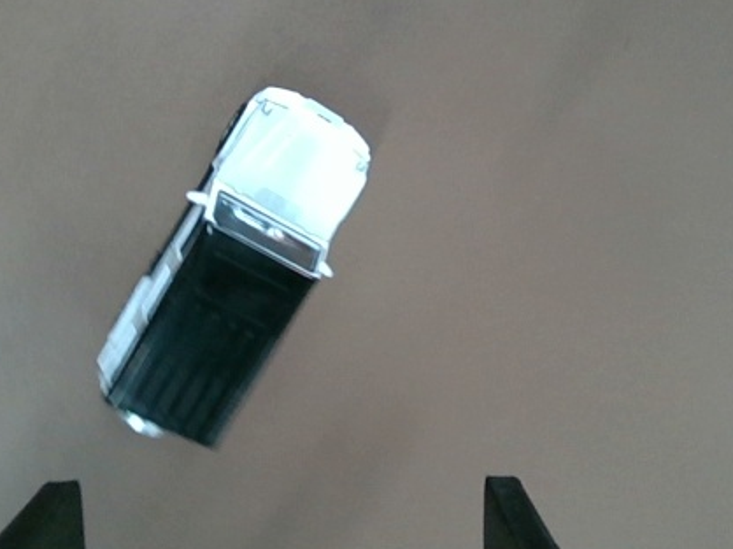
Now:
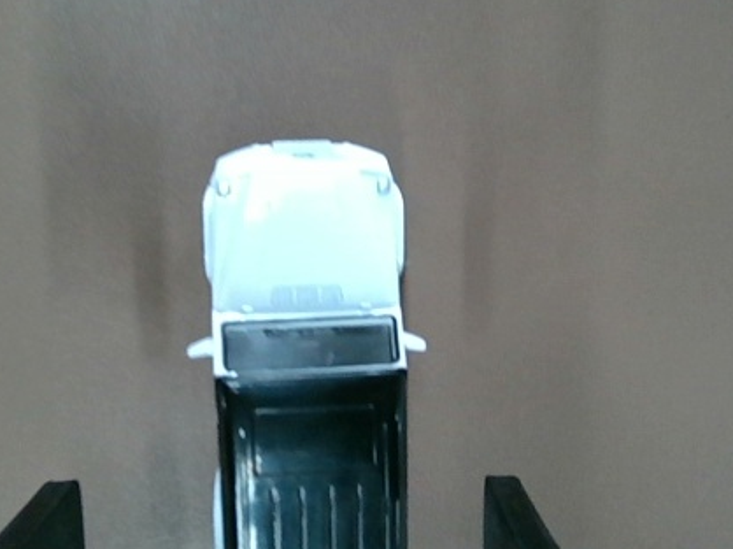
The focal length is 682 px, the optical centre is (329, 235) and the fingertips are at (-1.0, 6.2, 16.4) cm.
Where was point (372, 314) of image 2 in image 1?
[310, 238]
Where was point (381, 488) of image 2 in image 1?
[264, 342]
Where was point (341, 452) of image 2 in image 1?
[252, 306]
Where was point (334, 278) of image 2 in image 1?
[300, 202]
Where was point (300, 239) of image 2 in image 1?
[296, 168]
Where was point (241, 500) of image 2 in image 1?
[170, 299]
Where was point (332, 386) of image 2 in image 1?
[270, 264]
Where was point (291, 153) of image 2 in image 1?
[318, 113]
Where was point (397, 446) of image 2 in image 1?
[287, 323]
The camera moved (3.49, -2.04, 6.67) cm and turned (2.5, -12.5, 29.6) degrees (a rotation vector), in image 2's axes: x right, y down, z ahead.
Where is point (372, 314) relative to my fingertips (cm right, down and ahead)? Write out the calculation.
In image 1: (310, 238)
Lens distortion: small
Without the rotation = (310, 238) rotated by (-2.5, 12.5, -29.6) degrees = (466, 238)
Parallax in x = 466 - 372 = 94 px
Pixels from centre = 466 - 329 = 137 px
Depth = (focal length · move right - pixels from centre · move ahead) / parallax = (682 · 3.49 - 137 · 6.67) / 94 = (2380.18 - 913.79) / 94 = 1466.39 / 94 = 15.6 cm
Right of the camera = (x - centre x) · depth / focal length = (372 - 329) · 15.6 / 682 = 1.0 cm
Down from the camera = (y - centre y) · depth / focal length = (314 - 235) · 15.6 / 682 = 1.8 cm
Offset = (right, down, depth) - fingertips = (1.0, 1.8, 15.6) - (-1.0, 6.2, 16.4) = (2.0, -4.4, -0.8) cm
Is that point where the fingertips would close? no
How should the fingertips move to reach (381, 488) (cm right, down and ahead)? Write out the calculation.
In image 1: (264, 342)
Lens distortion: small
Without the rotation = (264, 342) rotated by (-2.5, 12.5, -29.6) degrees = (477, 353)
Parallax in y = 353 - 488 = -135 px
Pixels from centre = 353 - 235 = 118 px
Depth = (focal length · move down - pixels from centre · move ahead) / parallax = (682 · (-2.04) - 118 · 6.67) / (-135) = (-1391.28 - 787.06) / (-135) = -2178.34 / (-135) = 16.1 cm
Right of the camera = (x - centre x) · depth / focal length = (381 - 329) · 16.1 / 682 = 1.2 cm
Down from the camera = (y - centre y) · depth / focal length = (488 - 235) · 16.1 / 682 = 6.0 cm
Offset = (right, down, depth) - fingertips = (1.2, 6.0, 16.1) - (-1.0, 6.2, 16.4) = (2.2, -0.2, -0.3) cm
Is that point where the fingertips would close? maybe
